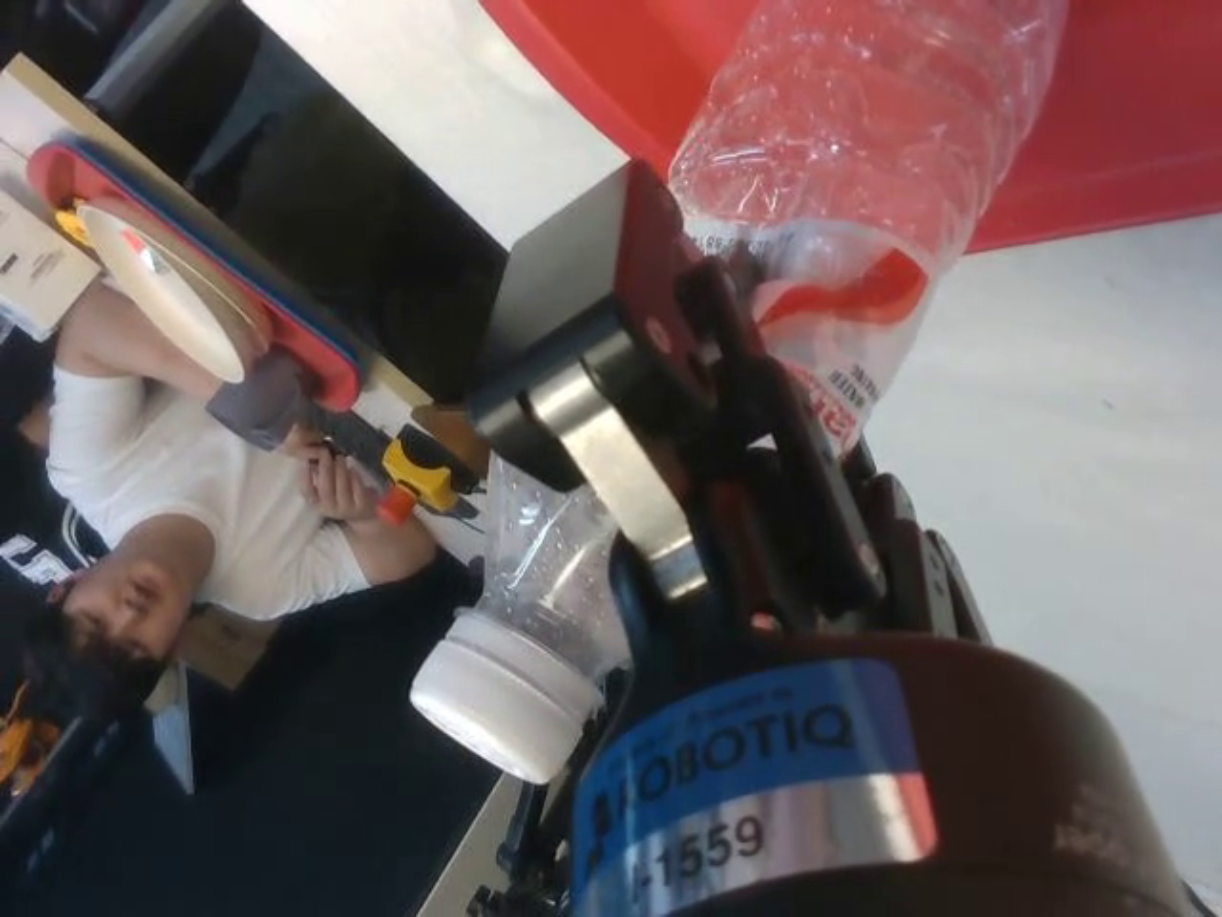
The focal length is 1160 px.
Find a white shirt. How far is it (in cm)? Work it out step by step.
Pixel: (142, 453)
Edges: (51, 412), (349, 591)
Apparent size = √((349 - 51)² + (591 - 412)²) = 348 px
True size ≈ 53.3 cm
Distance = focal length · true size / apparent size = 1160 · 53.3 / 348 = 177.7 cm
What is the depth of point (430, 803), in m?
2.766
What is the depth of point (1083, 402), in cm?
44.2
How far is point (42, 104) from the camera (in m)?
1.107
